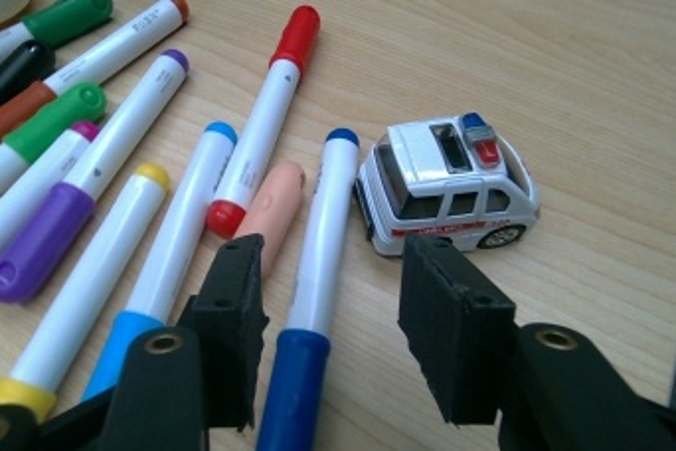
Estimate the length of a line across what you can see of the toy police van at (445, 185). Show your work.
Real span ≈ 5.9 cm
Endpoints: (357, 197), (527, 174)
Span in pixels = √((527 - 357)² + (197 - 174)²) = 172 px
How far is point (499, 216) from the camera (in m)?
0.144
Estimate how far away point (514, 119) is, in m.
0.196
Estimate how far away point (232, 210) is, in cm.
16.0
